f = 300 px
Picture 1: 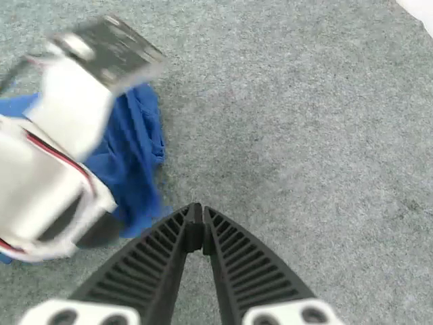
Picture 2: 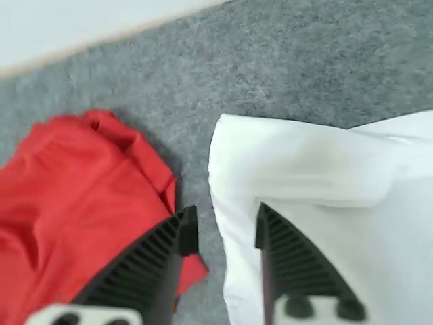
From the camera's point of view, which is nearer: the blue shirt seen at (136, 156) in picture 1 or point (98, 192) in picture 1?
point (98, 192) in picture 1

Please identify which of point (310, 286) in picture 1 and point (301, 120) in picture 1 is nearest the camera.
point (310, 286) in picture 1

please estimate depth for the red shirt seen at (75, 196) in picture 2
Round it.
21 cm

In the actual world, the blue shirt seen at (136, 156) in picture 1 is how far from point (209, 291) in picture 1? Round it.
13 cm

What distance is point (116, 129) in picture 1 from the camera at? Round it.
25 cm

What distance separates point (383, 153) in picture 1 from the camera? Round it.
33 cm

